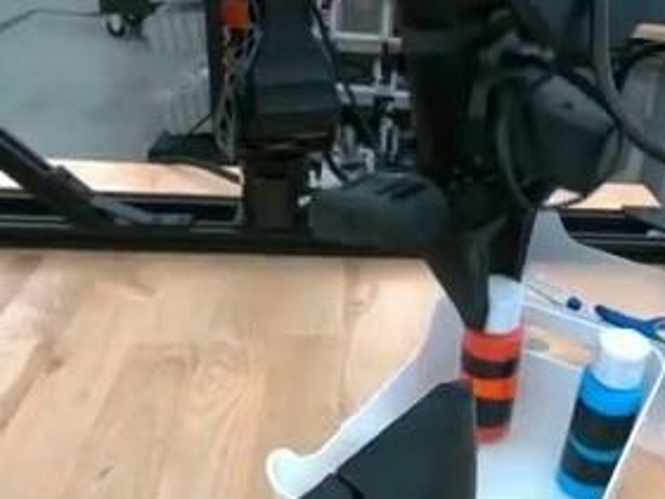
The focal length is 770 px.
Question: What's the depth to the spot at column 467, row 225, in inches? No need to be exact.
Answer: 14

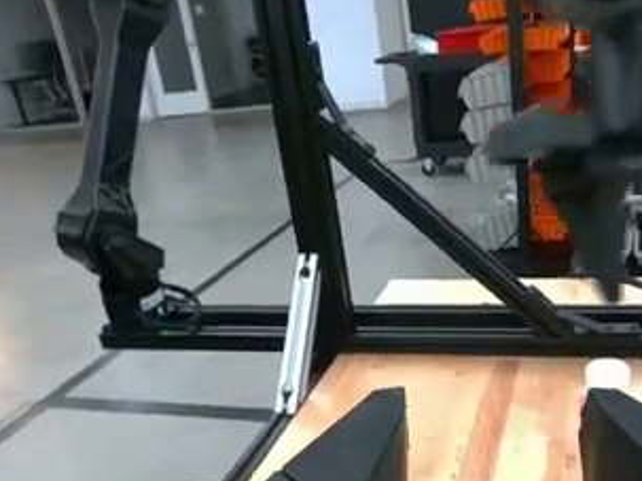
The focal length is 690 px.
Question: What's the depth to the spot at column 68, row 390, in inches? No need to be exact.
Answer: 100

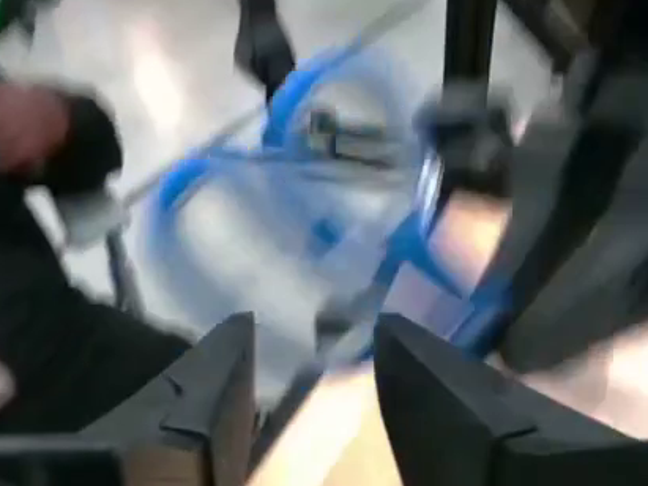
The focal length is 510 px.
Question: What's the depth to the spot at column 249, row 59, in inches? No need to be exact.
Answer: 24

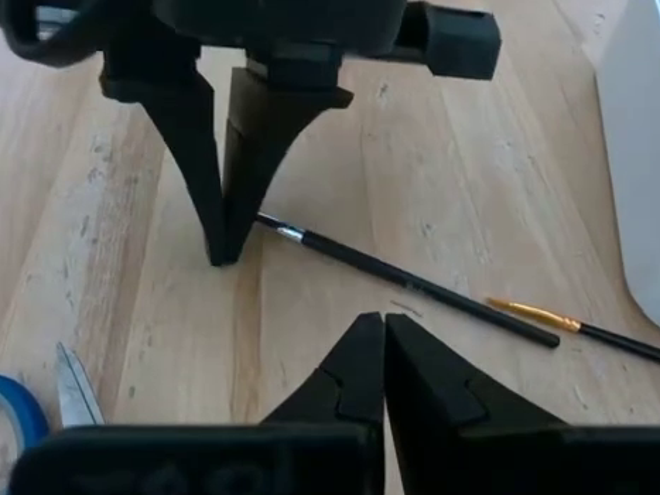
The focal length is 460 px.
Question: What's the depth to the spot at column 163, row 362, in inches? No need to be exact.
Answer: 6

